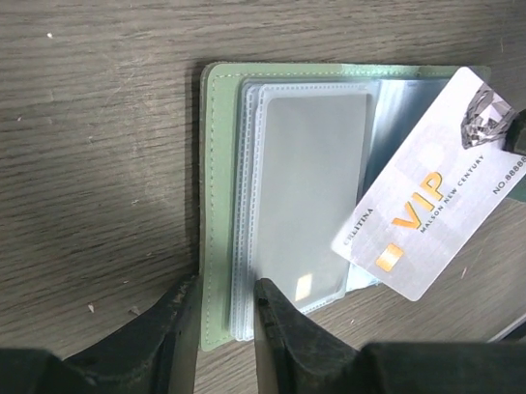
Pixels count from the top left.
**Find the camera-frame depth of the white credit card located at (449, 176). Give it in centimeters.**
16.7

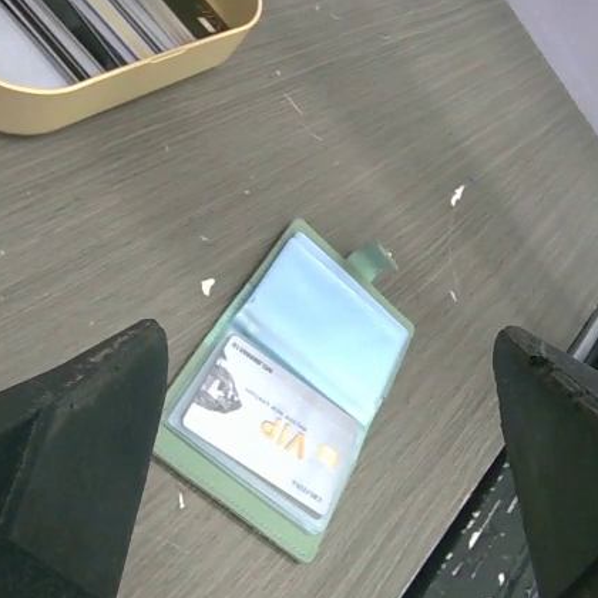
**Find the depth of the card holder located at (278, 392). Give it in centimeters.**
31.6

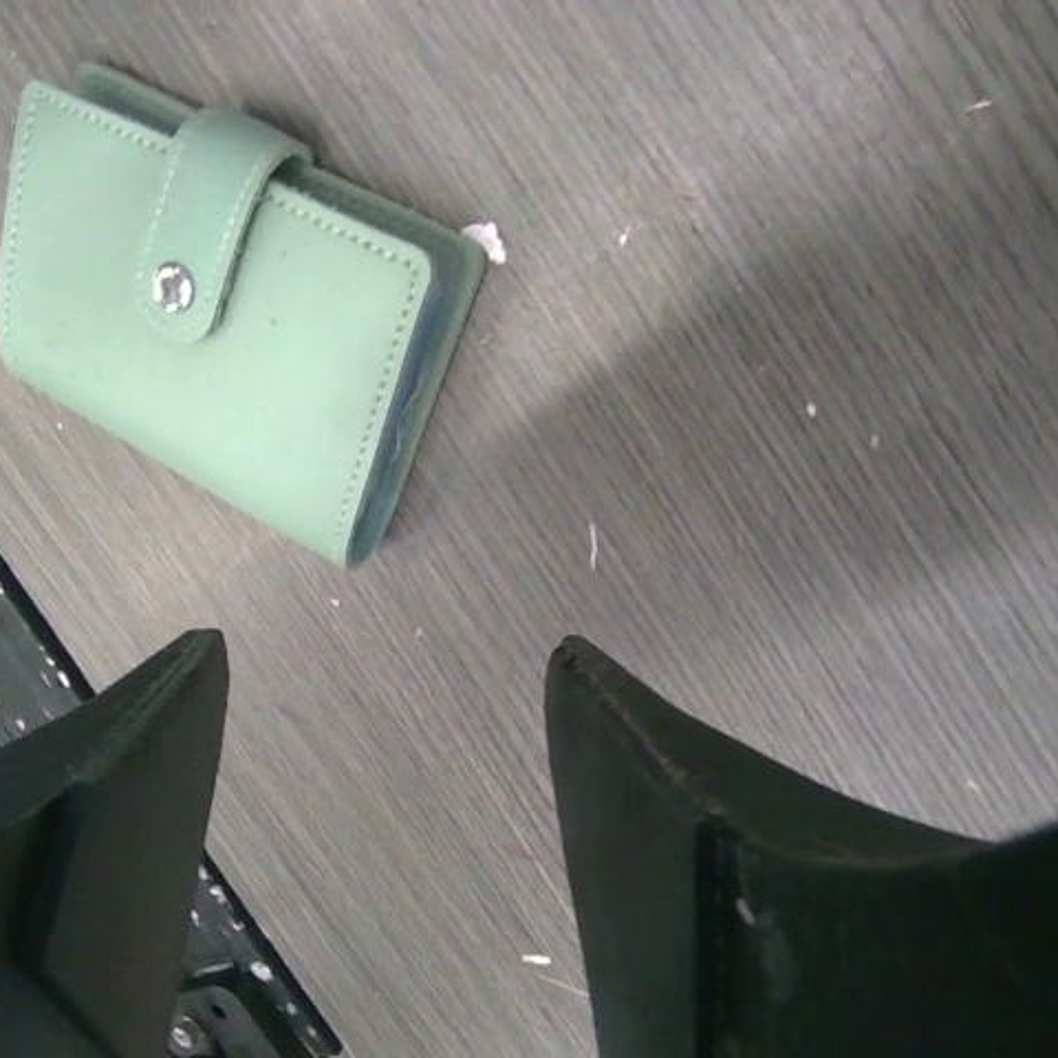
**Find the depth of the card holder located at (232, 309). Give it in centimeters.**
19.4

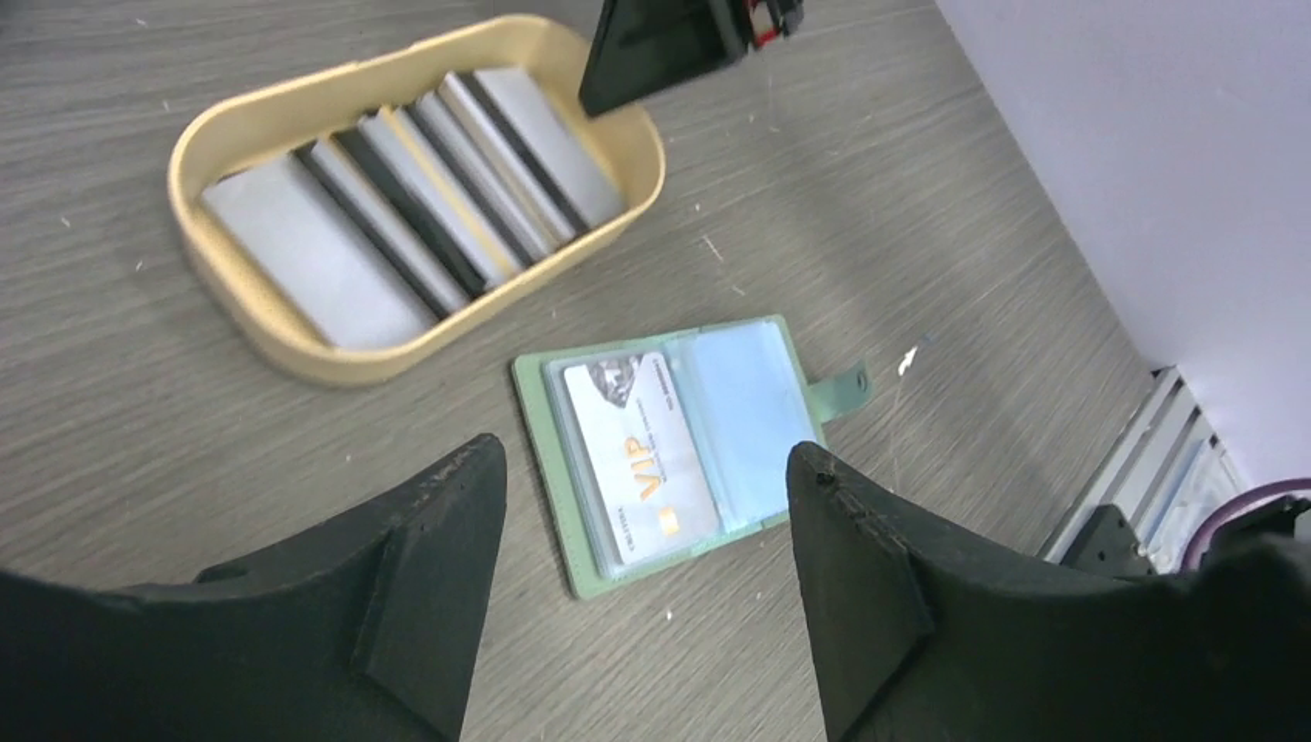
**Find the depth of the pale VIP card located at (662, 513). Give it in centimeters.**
28.8

